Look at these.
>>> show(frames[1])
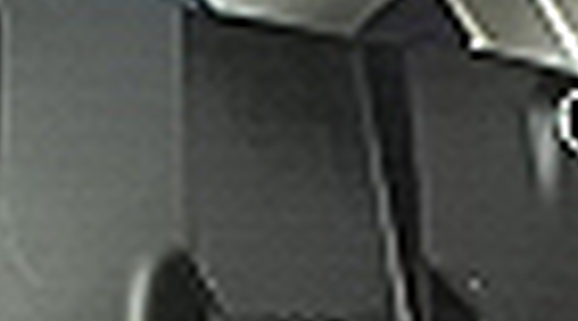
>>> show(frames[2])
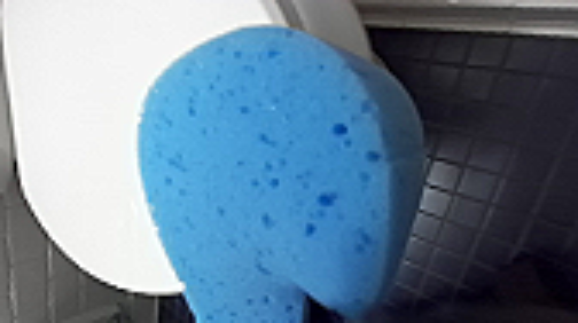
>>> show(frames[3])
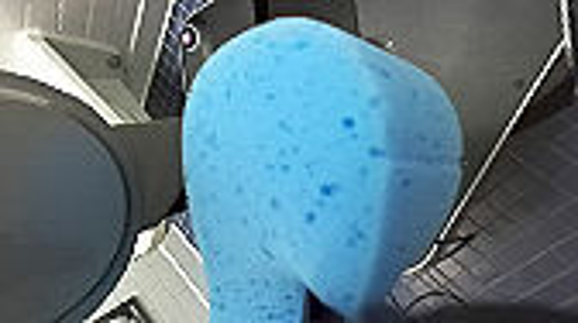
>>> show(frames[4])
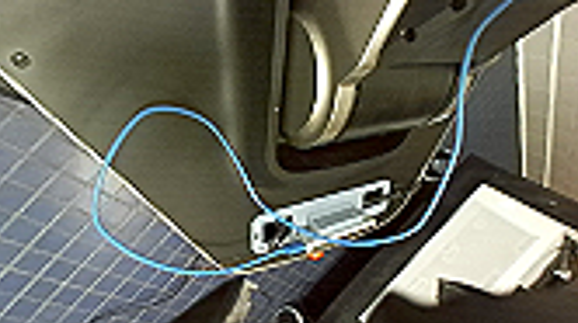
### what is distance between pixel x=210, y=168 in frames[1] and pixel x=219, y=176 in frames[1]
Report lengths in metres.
0.008 m

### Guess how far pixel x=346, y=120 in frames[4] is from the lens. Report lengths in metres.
0.254 m

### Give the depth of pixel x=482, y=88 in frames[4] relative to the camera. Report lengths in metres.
1.156 m

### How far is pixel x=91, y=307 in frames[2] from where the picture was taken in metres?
0.941 m

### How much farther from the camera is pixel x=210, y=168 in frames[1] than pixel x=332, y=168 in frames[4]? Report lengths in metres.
0.177 m

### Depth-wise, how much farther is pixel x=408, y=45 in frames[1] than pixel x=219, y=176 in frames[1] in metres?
0.093 m

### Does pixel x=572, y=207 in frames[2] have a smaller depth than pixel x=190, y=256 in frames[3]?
yep

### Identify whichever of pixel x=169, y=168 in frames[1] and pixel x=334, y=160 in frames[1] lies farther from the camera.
pixel x=334, y=160 in frames[1]

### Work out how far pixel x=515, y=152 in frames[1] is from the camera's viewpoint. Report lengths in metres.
0.647 m

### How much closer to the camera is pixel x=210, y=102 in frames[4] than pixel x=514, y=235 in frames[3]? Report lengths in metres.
0.379 m

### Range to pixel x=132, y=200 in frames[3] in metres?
0.164 m

